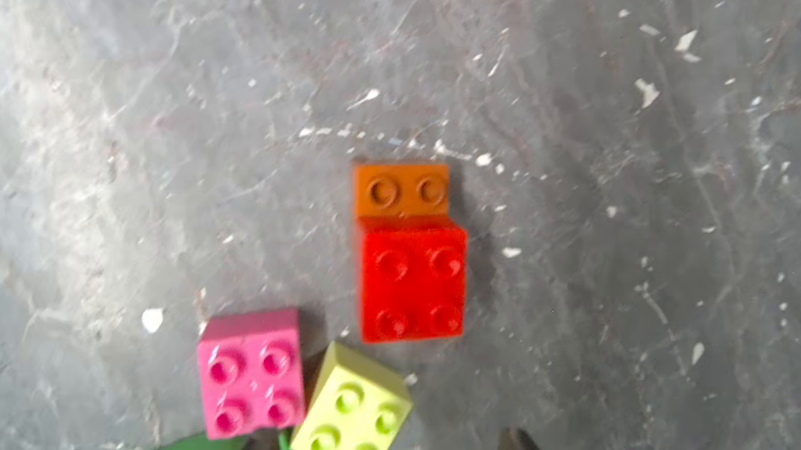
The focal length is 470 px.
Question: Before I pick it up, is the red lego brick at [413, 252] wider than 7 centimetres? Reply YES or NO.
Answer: NO

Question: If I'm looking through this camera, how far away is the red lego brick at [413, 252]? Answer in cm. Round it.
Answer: 14 centimetres

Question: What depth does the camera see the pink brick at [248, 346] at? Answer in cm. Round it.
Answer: 16 centimetres

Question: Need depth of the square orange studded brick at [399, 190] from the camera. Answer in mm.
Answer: 156 millimetres

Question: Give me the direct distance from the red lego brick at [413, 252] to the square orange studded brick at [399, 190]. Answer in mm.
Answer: 23 millimetres

